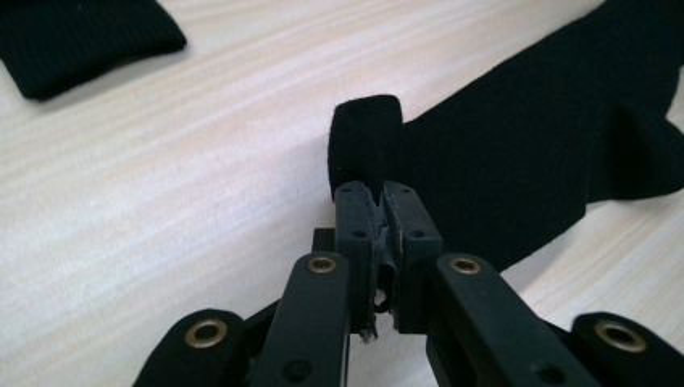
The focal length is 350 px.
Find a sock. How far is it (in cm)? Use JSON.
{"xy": [552, 139], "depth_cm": 17.0}
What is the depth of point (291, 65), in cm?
17.6
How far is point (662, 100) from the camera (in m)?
0.195
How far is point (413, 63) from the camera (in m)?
0.188
